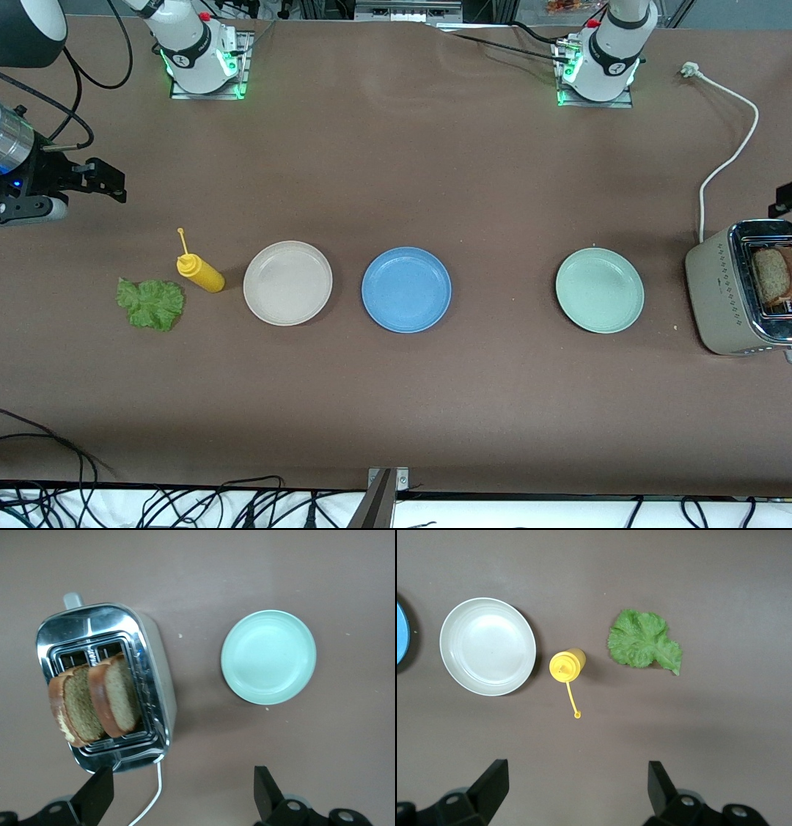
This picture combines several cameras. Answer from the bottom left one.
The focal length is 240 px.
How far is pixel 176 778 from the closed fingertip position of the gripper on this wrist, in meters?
0.44

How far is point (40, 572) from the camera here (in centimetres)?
47.0

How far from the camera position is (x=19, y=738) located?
530 mm

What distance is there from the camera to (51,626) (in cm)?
31.6

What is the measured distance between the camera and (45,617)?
1.591 feet

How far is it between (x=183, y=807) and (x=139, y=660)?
1.391 ft

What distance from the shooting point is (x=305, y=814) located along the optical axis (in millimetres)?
99

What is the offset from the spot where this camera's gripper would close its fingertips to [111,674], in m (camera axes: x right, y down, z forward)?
(-0.105, -0.071, 0.148)

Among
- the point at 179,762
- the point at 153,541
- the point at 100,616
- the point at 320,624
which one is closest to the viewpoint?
the point at 100,616

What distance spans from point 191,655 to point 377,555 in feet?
1.43

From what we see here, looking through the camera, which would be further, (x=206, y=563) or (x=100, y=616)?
(x=206, y=563)

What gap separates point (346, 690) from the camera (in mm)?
542

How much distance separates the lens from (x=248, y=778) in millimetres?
574

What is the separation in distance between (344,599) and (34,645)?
2.165 feet

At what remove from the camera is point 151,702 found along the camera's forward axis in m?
0.34

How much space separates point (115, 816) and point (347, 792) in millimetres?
578

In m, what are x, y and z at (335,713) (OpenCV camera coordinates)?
(0.314, 0.076, 0.552)

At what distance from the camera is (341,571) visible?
0.49 meters

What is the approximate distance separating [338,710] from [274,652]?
211 mm

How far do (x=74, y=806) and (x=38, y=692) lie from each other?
1.620ft

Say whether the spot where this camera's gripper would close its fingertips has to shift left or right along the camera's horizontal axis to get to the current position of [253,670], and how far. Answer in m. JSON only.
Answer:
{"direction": "right", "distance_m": 0.128}

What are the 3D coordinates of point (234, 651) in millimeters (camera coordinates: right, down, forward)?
(73, -62, 504)

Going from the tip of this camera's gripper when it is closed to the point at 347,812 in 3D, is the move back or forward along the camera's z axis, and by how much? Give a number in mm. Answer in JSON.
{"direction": "back", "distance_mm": 68}

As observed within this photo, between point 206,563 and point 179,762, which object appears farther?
point 179,762

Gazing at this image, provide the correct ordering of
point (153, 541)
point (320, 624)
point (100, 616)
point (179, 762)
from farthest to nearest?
point (179, 762) → point (320, 624) → point (153, 541) → point (100, 616)

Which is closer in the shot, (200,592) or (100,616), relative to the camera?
(100,616)

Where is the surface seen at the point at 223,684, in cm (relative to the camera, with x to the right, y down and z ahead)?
(5.2, 0.8, 52.8)
